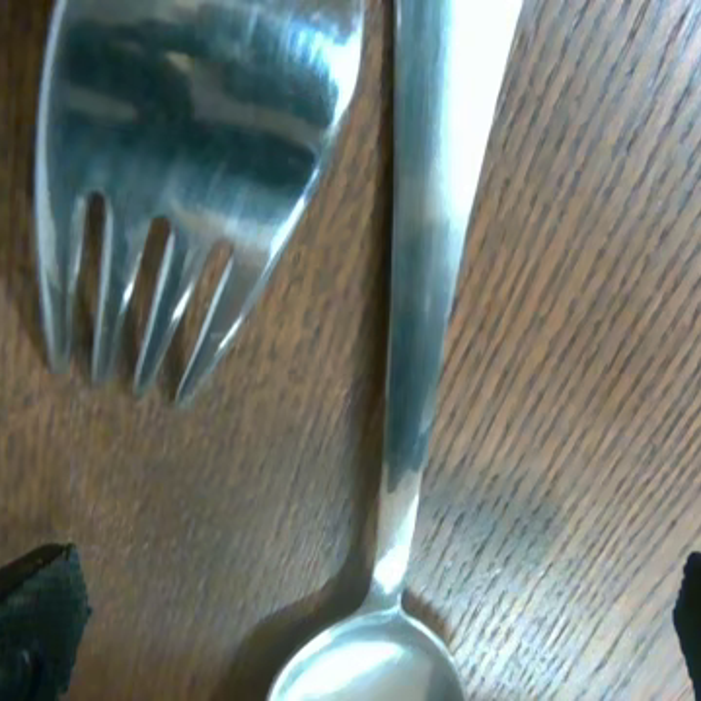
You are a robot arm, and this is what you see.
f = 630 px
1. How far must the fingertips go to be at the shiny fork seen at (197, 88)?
Something like 0.071 m.
